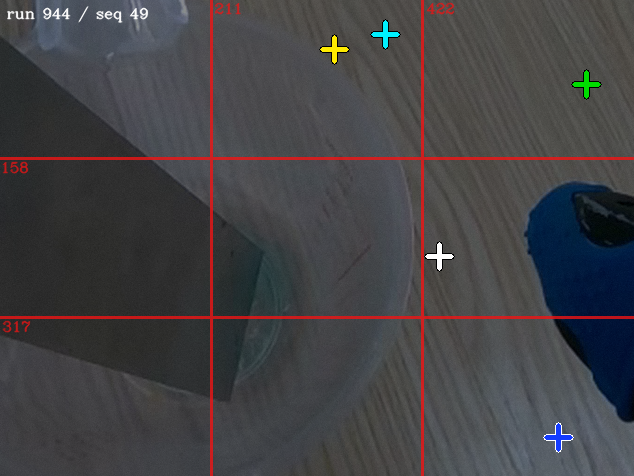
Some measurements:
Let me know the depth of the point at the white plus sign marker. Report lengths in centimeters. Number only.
22.2

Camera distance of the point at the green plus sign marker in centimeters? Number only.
23.7

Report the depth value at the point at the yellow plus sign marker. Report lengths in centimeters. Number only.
23.7

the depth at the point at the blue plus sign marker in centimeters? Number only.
21.1

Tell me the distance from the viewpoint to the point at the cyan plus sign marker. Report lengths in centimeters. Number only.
23.8

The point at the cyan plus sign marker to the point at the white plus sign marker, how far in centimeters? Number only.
7.6

